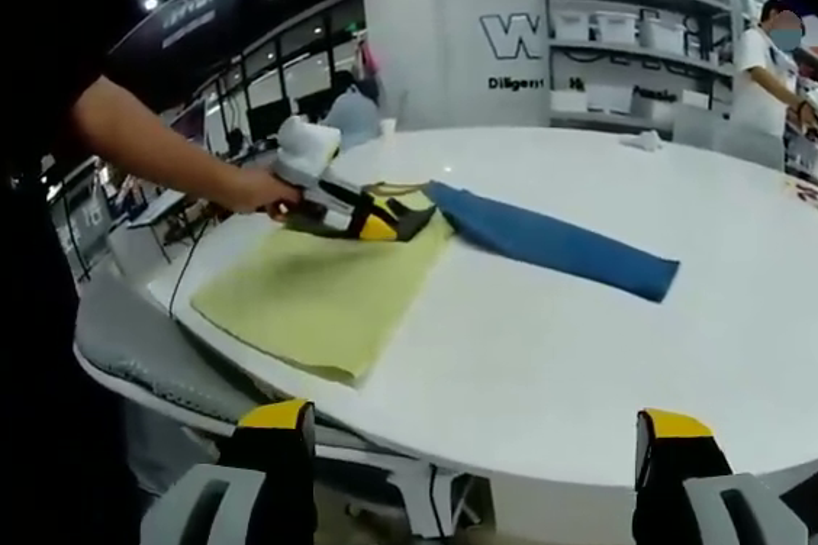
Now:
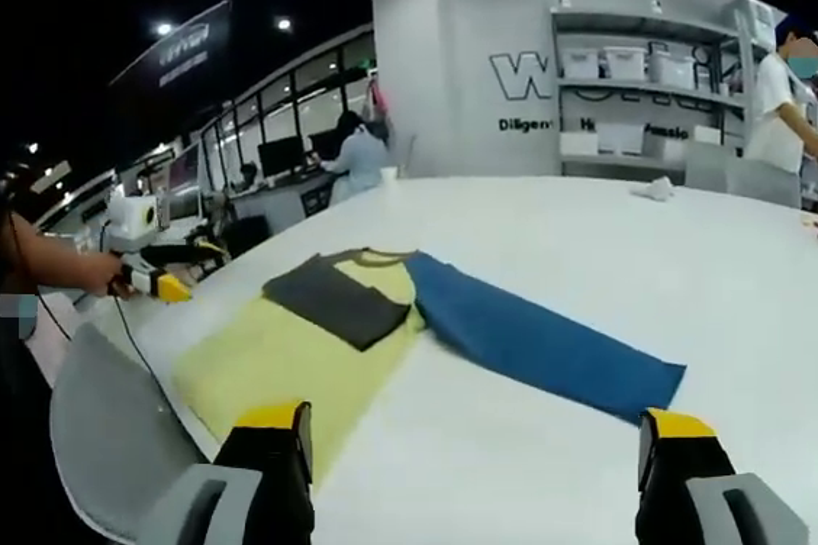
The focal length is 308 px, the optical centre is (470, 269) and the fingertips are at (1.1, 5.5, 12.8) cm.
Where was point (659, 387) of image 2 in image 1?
[659, 273]
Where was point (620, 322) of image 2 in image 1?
[621, 234]
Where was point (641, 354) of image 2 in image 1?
[641, 251]
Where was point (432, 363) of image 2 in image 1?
[465, 259]
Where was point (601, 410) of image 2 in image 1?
[613, 286]
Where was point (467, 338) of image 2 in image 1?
[498, 238]
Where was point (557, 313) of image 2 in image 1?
[567, 223]
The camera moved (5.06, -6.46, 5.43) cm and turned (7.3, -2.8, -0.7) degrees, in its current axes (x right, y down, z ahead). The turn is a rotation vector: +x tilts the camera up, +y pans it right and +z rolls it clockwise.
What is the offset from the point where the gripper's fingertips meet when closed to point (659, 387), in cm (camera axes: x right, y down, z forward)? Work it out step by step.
In image 1: (659, 273)
Lens distortion: too large to triangulate
Depth by eye ≈ 23.4 cm
Right of the camera ≈ 17.8 cm
Down from the camera ≈ 11.1 cm
Offset = (right, down, depth) − fingertips = (17.8, 11.1, 23.4) − (1.1, 5.5, 12.8) = (16.7, 5.6, 10.6) cm
Would closing now pinch that exact spot? no
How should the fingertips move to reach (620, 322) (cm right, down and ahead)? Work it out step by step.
In image 1: (621, 234)
Lens distortion: too large to triangulate
Depth by eye ≈ 32.9 cm
Right of the camera ≈ 17.7 cm
Down from the camera ≈ 6.2 cm
Offset = (right, down, depth) − fingertips = (17.7, 6.2, 32.9) − (1.1, 5.5, 12.8) = (16.6, 0.7, 20.1) cm
Would closing now pinch that exact spot? no
